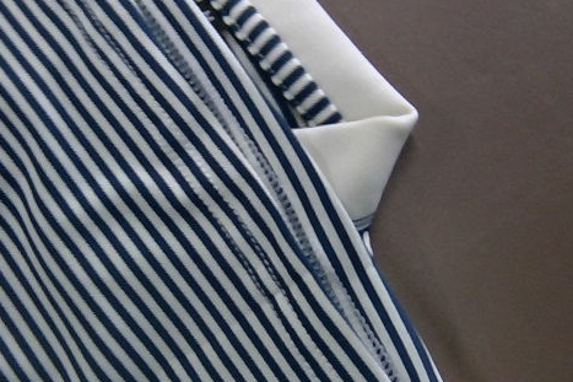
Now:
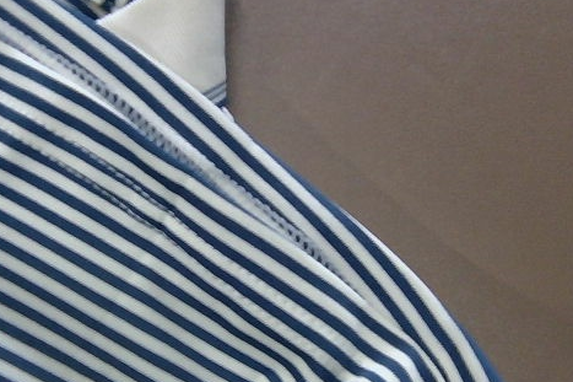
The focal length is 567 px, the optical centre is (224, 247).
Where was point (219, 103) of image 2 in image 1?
[361, 230]
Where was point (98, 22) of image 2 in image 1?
[293, 131]
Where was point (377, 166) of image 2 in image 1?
[475, 334]
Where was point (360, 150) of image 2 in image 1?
[466, 315]
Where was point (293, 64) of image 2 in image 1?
[439, 222]
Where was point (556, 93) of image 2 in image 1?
out of view
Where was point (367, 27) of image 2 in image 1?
[517, 213]
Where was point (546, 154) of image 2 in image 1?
out of view
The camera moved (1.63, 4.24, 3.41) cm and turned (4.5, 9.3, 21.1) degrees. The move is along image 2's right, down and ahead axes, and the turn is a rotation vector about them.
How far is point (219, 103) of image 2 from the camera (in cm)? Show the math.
Match in image 1: (361, 230)
Lens distortion: small
Without the rotation = (361, 230) rotated by (-4.5, -9.3, -21.1) degrees = (261, 243)
Disparity in y = 243 - 103 = 140 px
Pixels from centre = 243 - 247 = -4 px
Depth = (focal length * move down - pixels from centre * move ahead) / disparity = (567 * 4.24 - (-4) * 3.41) / 140 = (2404.08 - (-13.64)) / 140 = 2417.72 / 140 = 17.3 cm
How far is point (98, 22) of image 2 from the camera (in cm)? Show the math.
Match in image 1: (293, 131)
Lens distortion: small
Without the rotation = (293, 131) rotated by (-4.5, -9.3, -21.1) degrees = (165, 176)
Disparity in y = 176 - 22 = 154 px
Pixels from centre = 176 - 247 = -71 px
Depth = (focal length * move down - pixels from centre * move ahead) / disparity = (567 * 4.24 - (-71) * 3.41) / 154 = (2404.08 - (-242.11)) / 154 = 2646.19 / 154 = 17.2 cm
